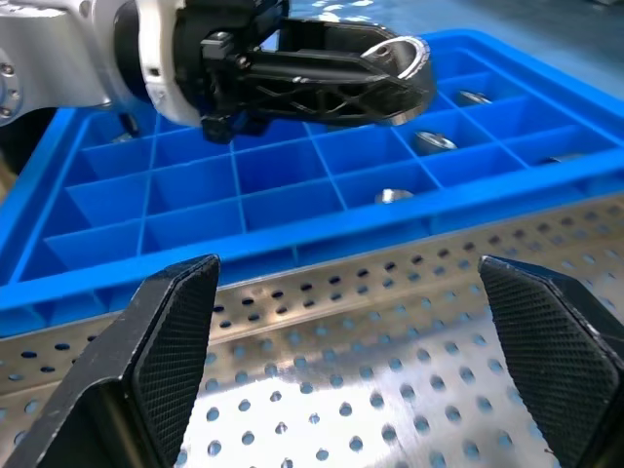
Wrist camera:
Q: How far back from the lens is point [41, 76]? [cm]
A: about 16.9 centimeters
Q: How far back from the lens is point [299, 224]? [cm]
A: about 17.7 centimeters
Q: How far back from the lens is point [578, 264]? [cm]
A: about 21.7 centimeters
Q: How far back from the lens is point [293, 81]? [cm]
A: about 13.6 centimeters
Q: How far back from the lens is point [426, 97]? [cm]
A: about 13.6 centimeters
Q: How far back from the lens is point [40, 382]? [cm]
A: about 18.3 centimeters
